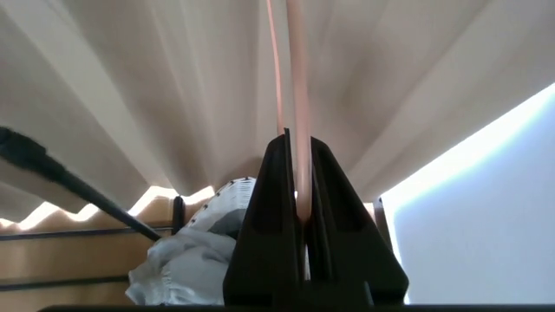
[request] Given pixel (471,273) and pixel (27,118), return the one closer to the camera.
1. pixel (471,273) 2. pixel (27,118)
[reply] 2.
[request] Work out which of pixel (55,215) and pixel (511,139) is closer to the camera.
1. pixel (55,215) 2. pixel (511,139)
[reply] 2.
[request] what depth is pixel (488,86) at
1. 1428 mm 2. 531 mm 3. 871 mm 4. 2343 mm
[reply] 2.
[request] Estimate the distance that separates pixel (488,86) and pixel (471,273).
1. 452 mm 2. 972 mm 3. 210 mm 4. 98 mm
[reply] 1.
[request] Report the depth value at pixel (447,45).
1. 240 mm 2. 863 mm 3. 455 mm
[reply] 3.
